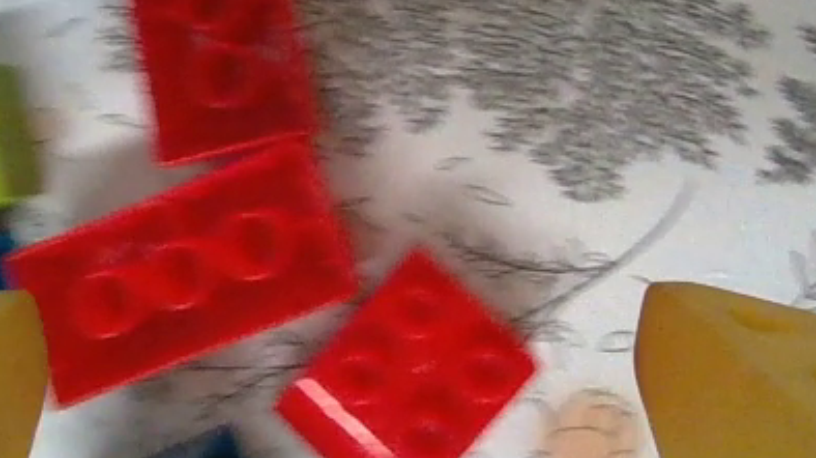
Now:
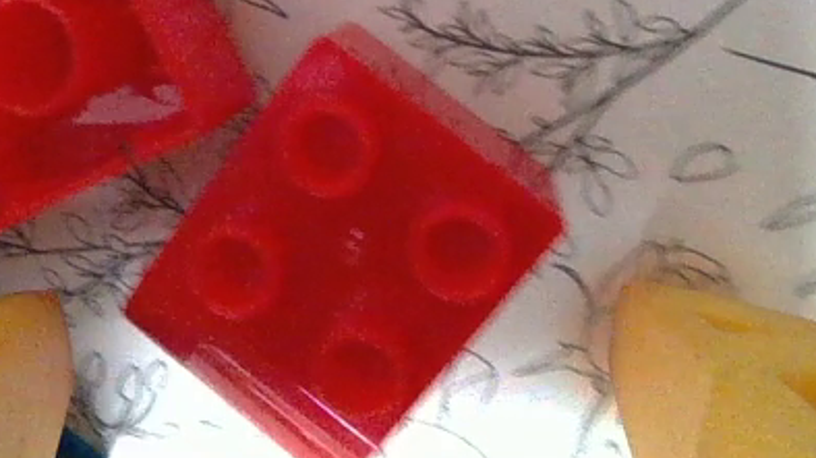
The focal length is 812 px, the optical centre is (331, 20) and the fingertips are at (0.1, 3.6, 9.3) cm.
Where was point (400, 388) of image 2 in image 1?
[448, 453]
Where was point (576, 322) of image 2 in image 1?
[544, 436]
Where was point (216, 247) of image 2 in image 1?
[349, 365]
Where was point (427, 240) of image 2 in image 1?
[466, 369]
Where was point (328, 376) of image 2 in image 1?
[408, 444]
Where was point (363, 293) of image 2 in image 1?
[430, 396]
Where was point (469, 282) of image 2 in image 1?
[488, 394]
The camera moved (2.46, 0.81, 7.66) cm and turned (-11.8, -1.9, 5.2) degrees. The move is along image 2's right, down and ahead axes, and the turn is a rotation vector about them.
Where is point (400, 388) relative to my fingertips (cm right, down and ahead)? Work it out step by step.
In image 1: (448, 453)
Lens distortion: small
With the camera's turn undone = (448, 453) rotated by (11.8, 1.9, -5.2) degrees = (494, 247)
Shift in y = 247 - 388 = -141 px
Pixels from centre = 247 - 20 = 227 px
Depth = (focal length · move down - pixels from centre · move ahead) / shift = (812 · 0.81 - 227 · 7.66) / (-141) = (657.72 - 1738.82) / (-141) = -1081.1 / (-141) = 7.7 cm
Right of the camera = (x - centre x) · depth / focal length = (400 - 331) · 7.7 / 812 = 0.7 cm
Down from the camera = (y - centre y) · depth / focal length = (388 - 20) · 7.7 / 812 = 3.5 cm
From the fingertips = (right, down, depth) - fingertips = (0.7, 3.5, 7.7) - (0.1, 3.6, 9.3) = (0.6, -0.1, -1.6) cm
Would the fingertips close on that exact spot? yes
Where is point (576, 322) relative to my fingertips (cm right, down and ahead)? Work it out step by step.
In image 1: (544, 436)
Lens distortion: small
With the camera's turn undone = (544, 436) rotated by (11.8, 1.9, -5.2) degrees = (583, 225)
Shift in y = 225 - 322 = -97 px
Pixels from centre = 225 - 20 = 205 px
Depth = (focal length · move down - pixels from centre · move ahead) / shift = (812 · 0.81 - 205 · 7.66) / (-97) = (657.72 - 1570.3) / (-97) = -912.58 / (-97) = 9.4 cm
Right of the camera = (x - centre x) · depth / focal length = (576 - 331) · 9.4 / 812 = 2.8 cm
Down from the camera = (y - centre y) · depth / focal length = (322 - 20) · 9.4 / 812 = 3.5 cm
From the fingertips = (right, down, depth) - fingertips = (2.8, 3.5, 9.4) - (0.1, 3.6, 9.3) = (2.7, -0.1, 0.1) cm
Would the fingertips close on that exact spot? maybe
